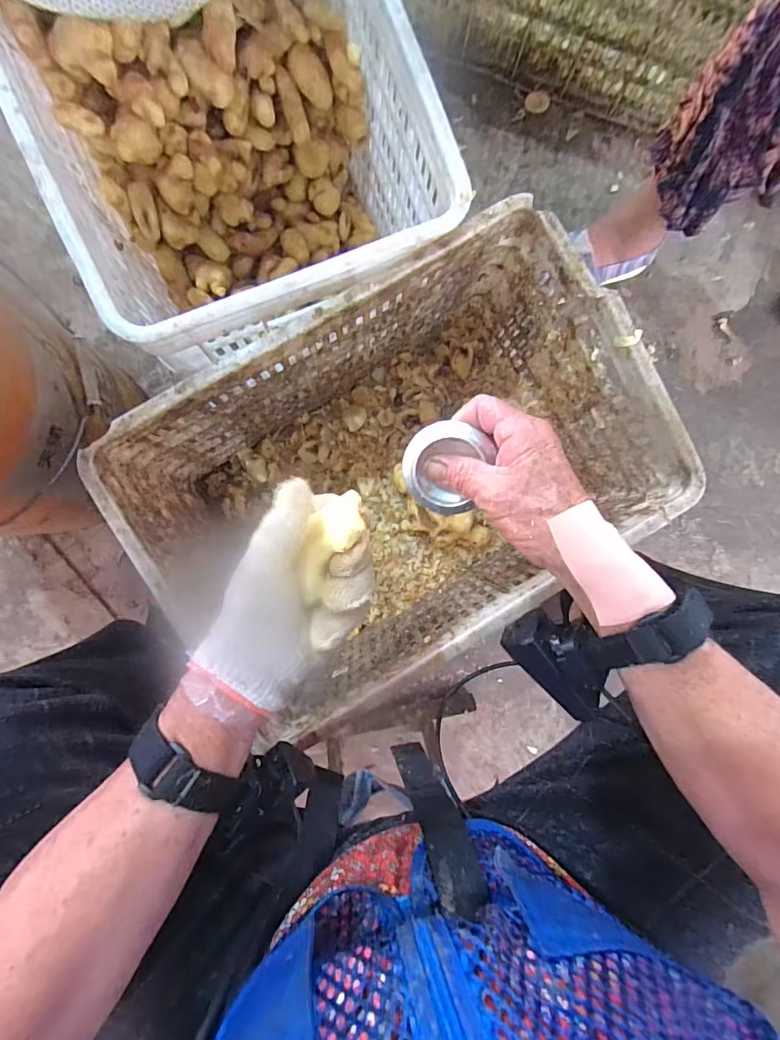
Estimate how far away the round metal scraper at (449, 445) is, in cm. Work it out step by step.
Edge pixels: (467, 423), (426, 509)
Physical size ~ 6.4 cm
Apparent size = sqrt((467 - 426)**2 + (509 - 423)**2) = 95 px
Focal length ~ 460 px
Distance from the camera = focal length * physical size / apparent size = 460 * 6.4 / 95 = 31.0 cm
